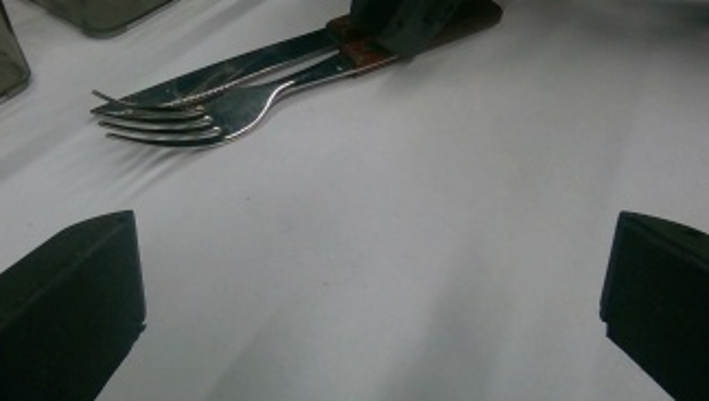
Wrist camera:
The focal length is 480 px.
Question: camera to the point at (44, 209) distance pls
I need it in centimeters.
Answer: 14.4 cm.

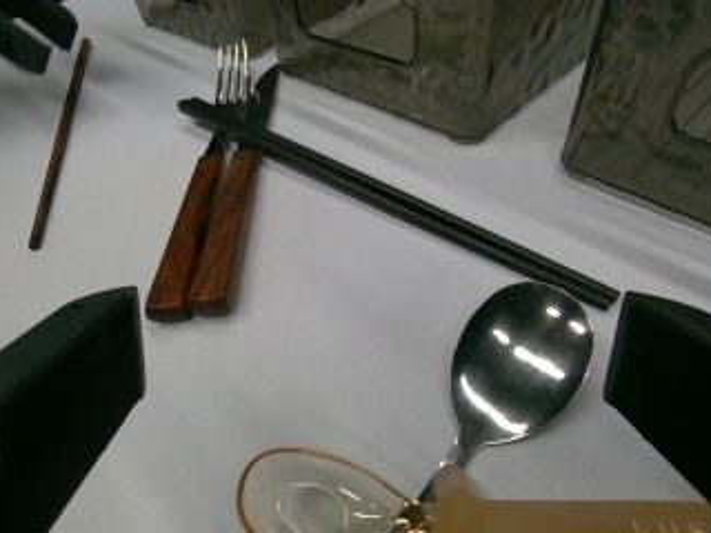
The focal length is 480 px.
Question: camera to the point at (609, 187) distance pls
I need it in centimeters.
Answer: 20.4 cm.

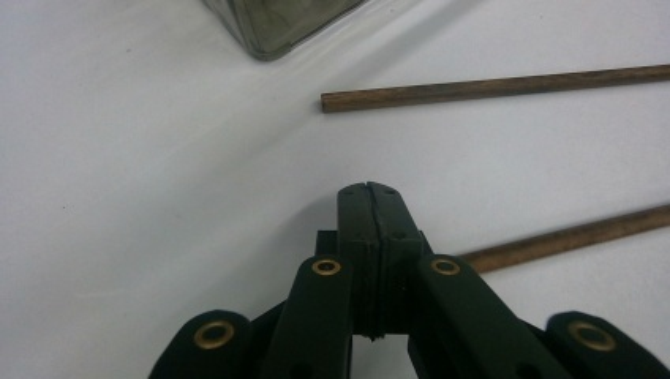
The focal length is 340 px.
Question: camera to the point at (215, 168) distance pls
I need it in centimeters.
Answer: 12.8 cm.

